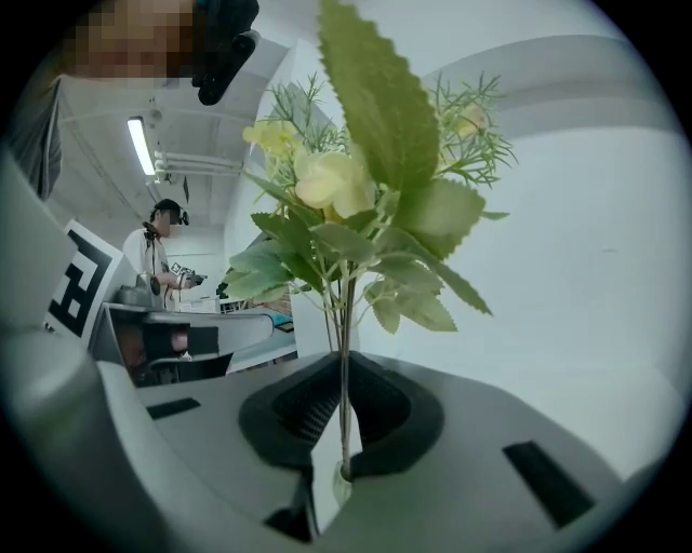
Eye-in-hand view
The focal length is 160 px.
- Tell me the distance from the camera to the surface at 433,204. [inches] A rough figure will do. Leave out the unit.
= 3
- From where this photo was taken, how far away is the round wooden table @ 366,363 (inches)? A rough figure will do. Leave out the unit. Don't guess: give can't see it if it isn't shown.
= can't see it
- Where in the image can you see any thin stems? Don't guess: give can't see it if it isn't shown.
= 344,368
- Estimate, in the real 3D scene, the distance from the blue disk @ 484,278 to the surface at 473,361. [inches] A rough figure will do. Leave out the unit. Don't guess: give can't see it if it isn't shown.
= can't see it
